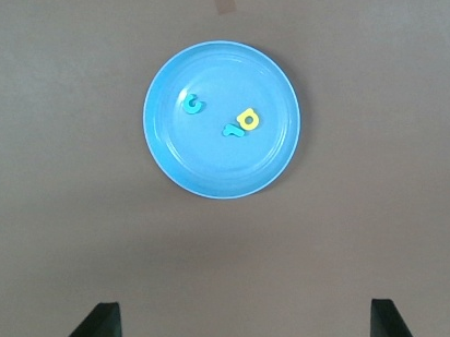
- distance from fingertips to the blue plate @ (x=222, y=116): 400 millimeters
